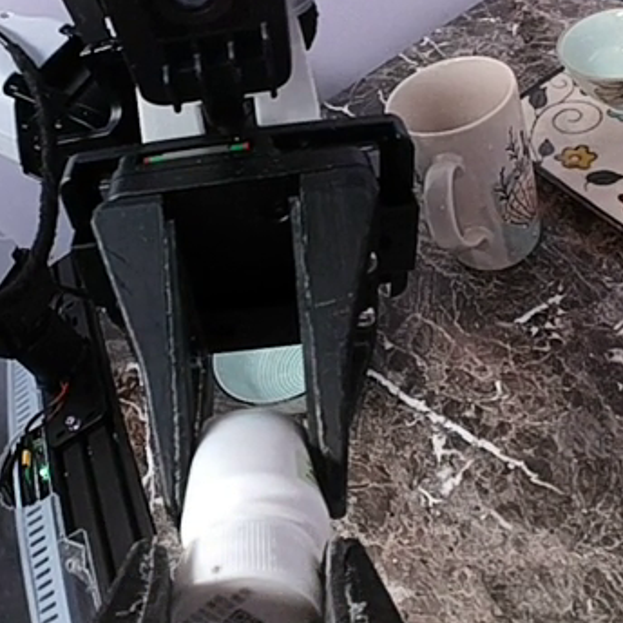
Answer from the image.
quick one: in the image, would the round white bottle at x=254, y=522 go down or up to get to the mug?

Up.

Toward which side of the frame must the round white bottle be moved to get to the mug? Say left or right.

Right.

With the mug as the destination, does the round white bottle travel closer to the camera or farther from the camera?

Farther.

